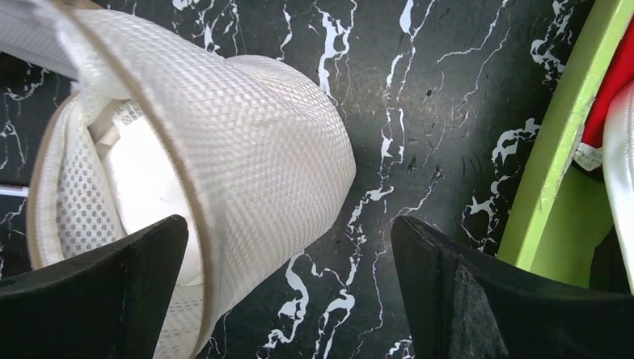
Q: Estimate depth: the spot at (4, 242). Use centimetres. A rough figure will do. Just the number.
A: 33
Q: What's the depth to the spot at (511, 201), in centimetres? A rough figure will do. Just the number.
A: 28
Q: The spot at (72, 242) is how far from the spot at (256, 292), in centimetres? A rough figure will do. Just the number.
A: 17
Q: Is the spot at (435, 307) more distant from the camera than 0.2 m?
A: Nope.
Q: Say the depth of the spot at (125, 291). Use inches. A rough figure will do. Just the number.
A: 4
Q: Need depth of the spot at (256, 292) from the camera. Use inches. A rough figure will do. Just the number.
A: 12
